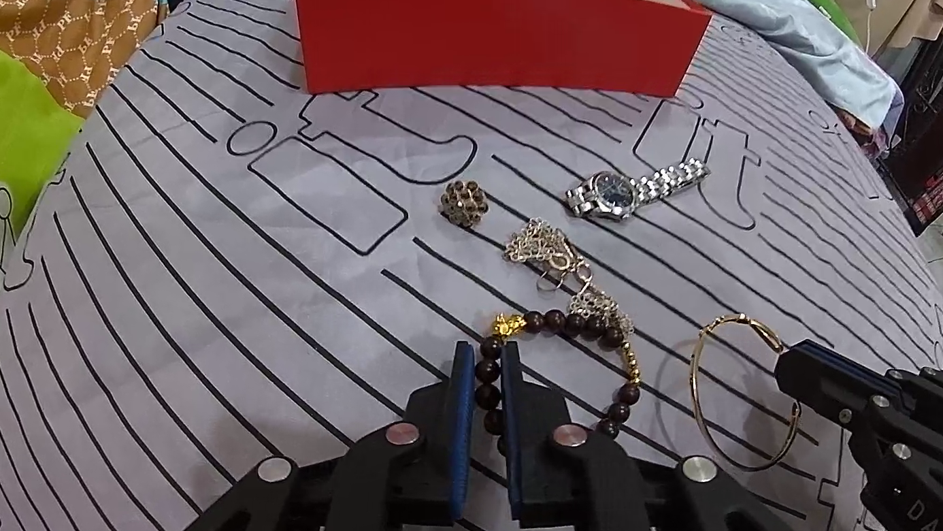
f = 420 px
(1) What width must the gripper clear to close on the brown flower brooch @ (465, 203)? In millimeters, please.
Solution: 19mm
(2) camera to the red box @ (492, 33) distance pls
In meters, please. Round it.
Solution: 0.19m
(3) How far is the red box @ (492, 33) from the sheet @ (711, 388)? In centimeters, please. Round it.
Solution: 19cm
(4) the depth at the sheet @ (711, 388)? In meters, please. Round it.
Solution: 0.14m
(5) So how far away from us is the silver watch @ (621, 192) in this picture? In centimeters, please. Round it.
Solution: 18cm
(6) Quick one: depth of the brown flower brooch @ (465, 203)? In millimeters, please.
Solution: 161mm
